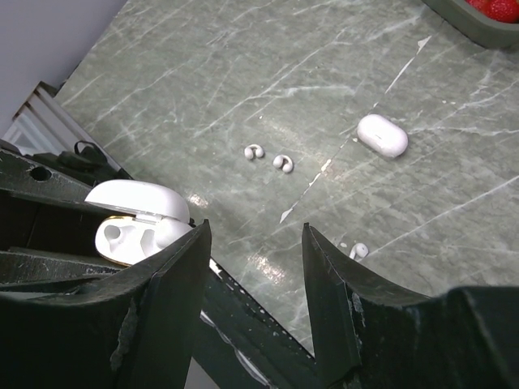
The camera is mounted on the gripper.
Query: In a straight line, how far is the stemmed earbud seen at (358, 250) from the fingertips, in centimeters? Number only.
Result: 28.0
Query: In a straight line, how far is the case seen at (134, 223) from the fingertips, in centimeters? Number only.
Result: 6.0
